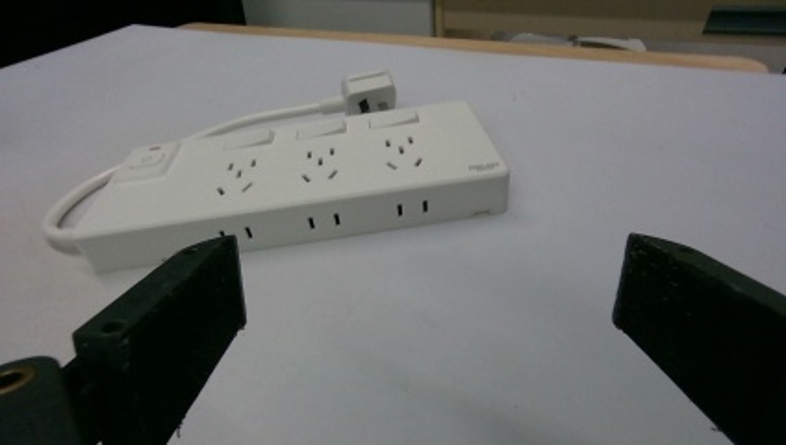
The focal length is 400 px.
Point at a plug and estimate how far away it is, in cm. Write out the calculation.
Position in the image: (367, 88)
Edge pixels: (343, 97), (394, 88)
Apparent size = sqrt((394 - 343)^2 + (97 - 88)^2) = 52 px
True size ≈ 3.6 cm
Depth = focal length * true size / apparent size = 400 * 3.6 / 52 = 27.7 cm
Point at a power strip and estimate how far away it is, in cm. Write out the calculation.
Position in the image: (295, 182)
Edge pixels: (85, 214), (498, 153)
Apparent size = sqrt((498 - 85)^2 + (214 - 153)^2) = 417 px
True size ≈ 21.0 cm
Depth = focal length * true size / apparent size = 400 * 21.0 / 417 = 20.1 cm
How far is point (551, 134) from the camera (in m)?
0.262
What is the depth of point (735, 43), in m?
1.109
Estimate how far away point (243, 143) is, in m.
0.238
